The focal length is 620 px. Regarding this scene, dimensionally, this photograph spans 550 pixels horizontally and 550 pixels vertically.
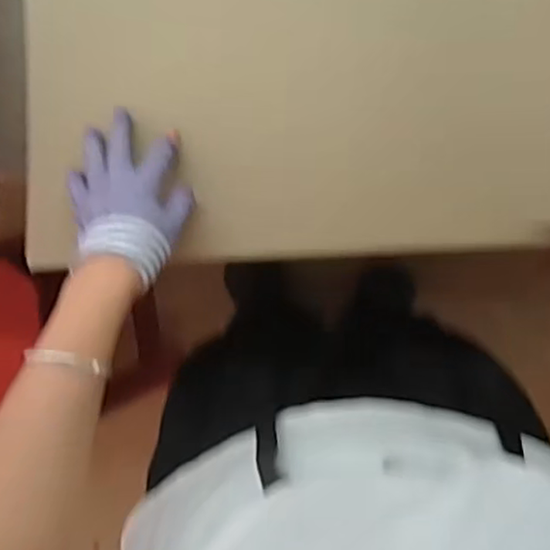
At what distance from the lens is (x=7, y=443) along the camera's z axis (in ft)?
1.440

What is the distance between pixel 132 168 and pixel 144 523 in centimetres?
28.3

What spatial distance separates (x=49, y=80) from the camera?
0.594 metres

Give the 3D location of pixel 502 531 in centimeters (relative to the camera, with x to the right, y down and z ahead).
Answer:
(10.3, 11.2, 28.2)

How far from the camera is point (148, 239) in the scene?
20.16 inches

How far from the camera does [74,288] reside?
19.50 inches

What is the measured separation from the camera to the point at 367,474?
403 mm

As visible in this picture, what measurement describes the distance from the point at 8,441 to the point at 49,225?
24.4 centimetres

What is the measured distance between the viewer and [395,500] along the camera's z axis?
1.125 ft

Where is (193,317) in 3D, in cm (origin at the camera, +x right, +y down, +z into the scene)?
(-16.1, 8.1, 139.6)

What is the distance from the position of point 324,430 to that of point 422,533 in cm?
19.2

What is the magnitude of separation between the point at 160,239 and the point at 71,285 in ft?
0.237

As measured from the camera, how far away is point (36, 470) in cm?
43.7

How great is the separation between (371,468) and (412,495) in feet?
0.228

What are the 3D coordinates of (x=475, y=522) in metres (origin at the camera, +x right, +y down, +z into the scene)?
(0.095, 0.112, 0.294)

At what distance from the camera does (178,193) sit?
56.6 centimetres

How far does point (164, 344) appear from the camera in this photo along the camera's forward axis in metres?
1.371
